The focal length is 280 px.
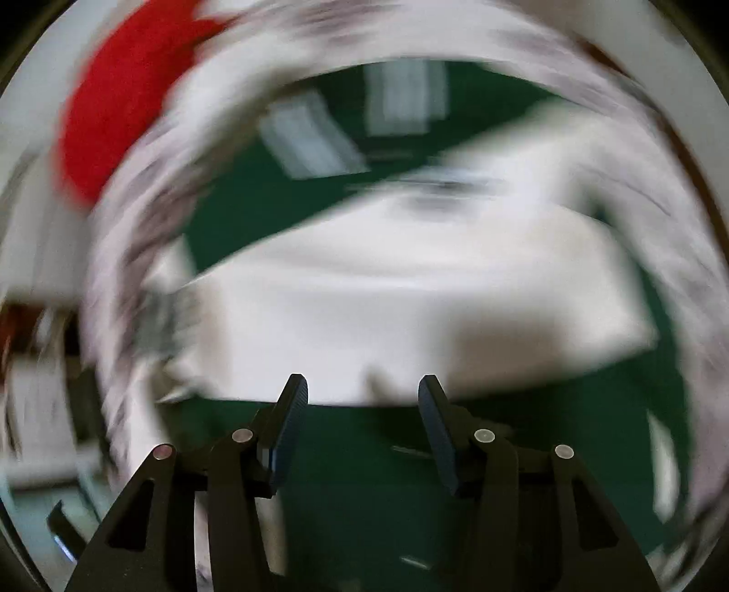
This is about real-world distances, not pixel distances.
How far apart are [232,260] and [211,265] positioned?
2.8 cm

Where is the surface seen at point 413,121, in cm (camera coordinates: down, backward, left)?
(-12.3, -15.1, -3.4)

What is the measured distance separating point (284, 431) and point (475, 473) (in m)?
0.058

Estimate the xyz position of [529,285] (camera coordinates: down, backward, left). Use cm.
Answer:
(-1.2, -12.1, -8.3)

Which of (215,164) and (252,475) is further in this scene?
(215,164)

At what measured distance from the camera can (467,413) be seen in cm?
8.4

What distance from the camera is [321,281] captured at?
16.2 centimetres

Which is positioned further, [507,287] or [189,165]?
[189,165]

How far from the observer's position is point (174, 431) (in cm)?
21.4

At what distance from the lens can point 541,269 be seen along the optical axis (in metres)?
0.118

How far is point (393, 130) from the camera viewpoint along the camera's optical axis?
0.511 feet

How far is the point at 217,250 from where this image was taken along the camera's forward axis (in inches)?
8.10

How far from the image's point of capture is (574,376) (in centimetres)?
10.9

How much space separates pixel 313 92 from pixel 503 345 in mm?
245

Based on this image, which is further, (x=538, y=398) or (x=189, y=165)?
(x=189, y=165)

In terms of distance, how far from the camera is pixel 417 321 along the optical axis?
142 millimetres

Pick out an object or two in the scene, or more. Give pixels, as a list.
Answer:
- folded cream sleeve (410, 308)

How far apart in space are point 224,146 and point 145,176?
0.741 feet
